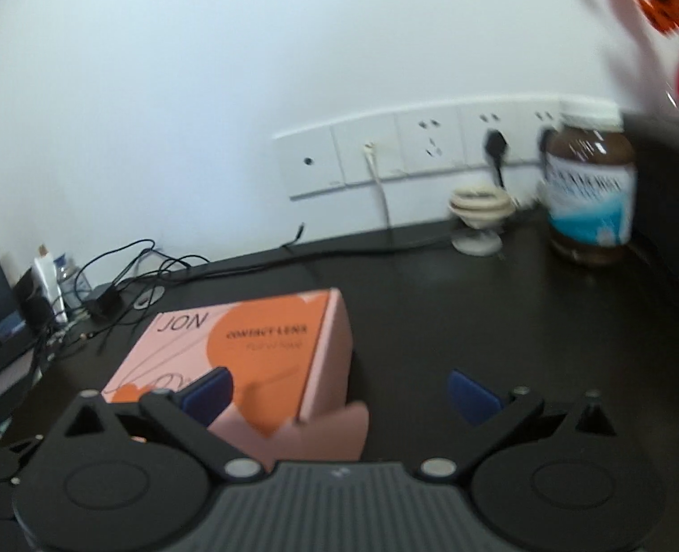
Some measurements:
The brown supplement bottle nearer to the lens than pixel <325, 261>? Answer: Yes.
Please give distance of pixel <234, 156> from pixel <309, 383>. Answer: 0.391m
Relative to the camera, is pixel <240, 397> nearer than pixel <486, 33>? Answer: Yes.
